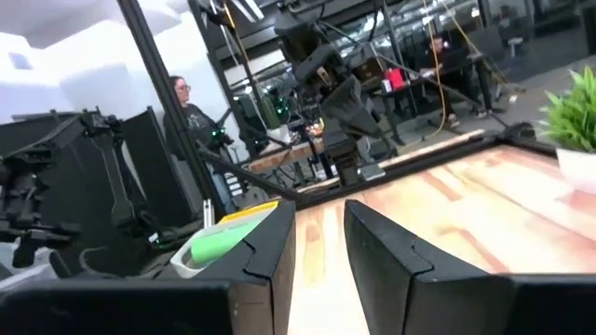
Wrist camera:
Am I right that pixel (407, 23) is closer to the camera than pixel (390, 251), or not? No
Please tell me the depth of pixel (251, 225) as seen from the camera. 0.561m
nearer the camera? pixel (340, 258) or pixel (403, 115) Pixel (340, 258)
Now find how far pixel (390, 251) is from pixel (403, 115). 5.382m
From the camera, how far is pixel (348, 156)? 0.760m
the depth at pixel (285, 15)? 0.435m
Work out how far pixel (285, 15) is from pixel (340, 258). 0.390m
